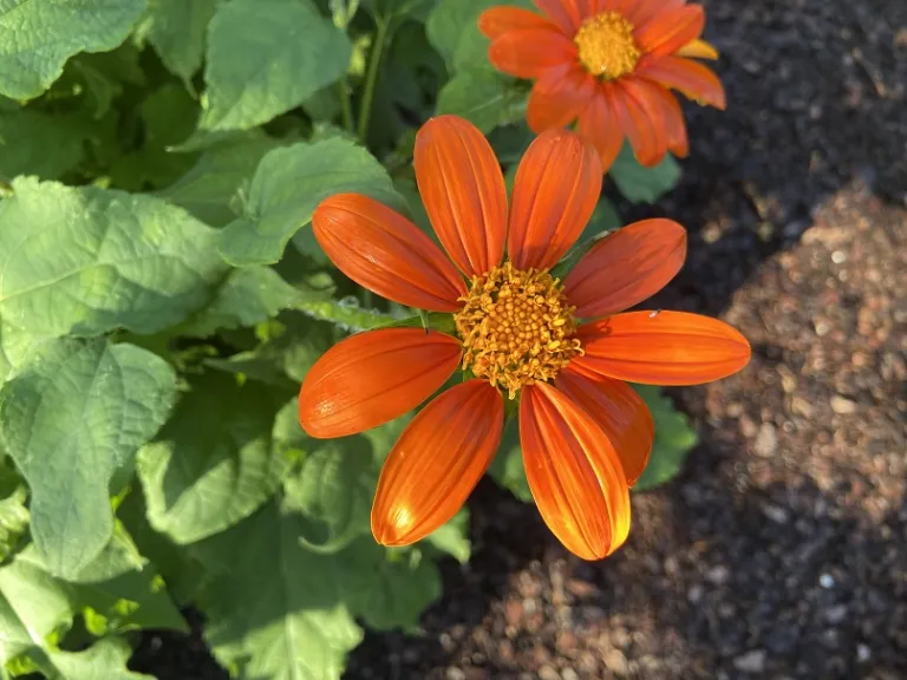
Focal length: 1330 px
**Give an estimate of the overall length of the orange petal at x=574, y=472. (in inches) Reply in plain English.**
I'd put the orange petal at x=574, y=472 at 1.2 in.

**What would you say the width of the orange petal at x=574, y=472 is in inches? Reply in plain English.**
About 0.6 in, judging by the image.

**Looking at the orange flower at x=508, y=339, how wide is it in inches? Reply in plain English.**
About 2.8 in across.

**i need the depth for the orange flower at x=508, y=339
(in inches) Reply in plain English.**
I'd estimate 8.8 in.

